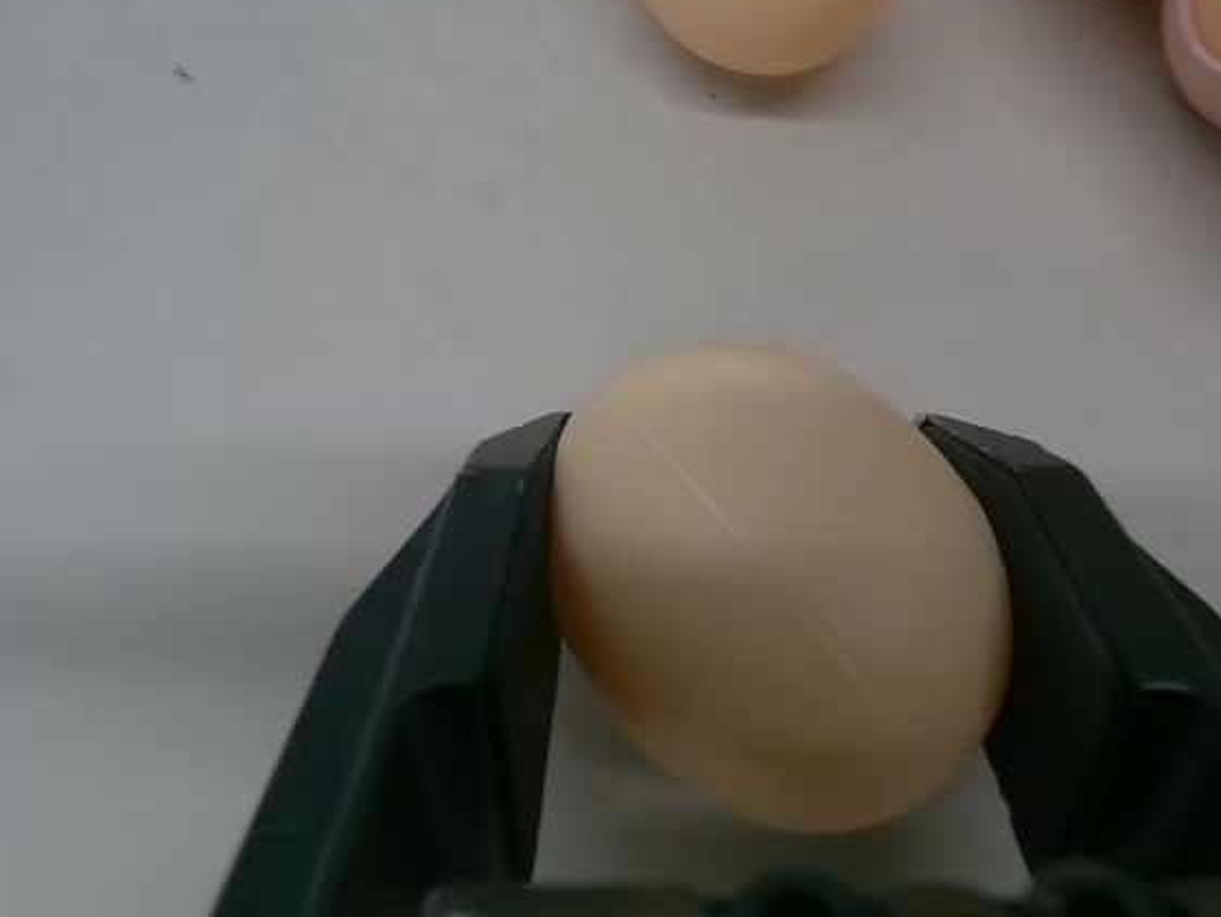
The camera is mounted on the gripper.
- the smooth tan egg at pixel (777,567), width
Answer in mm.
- Approx. 37 millimetres
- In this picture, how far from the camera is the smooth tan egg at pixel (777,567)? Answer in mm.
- Approx. 71 millimetres
